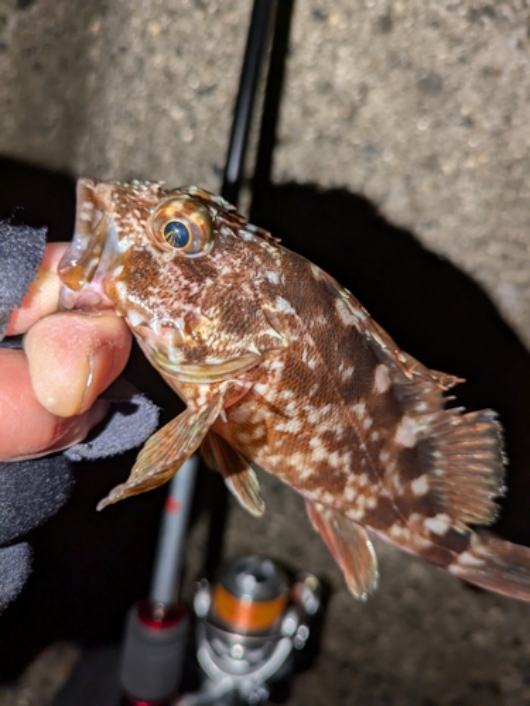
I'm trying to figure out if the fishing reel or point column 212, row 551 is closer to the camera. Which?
the fishing reel
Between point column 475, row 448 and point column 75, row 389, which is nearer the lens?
point column 75, row 389
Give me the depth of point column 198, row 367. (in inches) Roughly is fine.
roughly 10 in
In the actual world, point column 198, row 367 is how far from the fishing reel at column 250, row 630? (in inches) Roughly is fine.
roughly 8 in
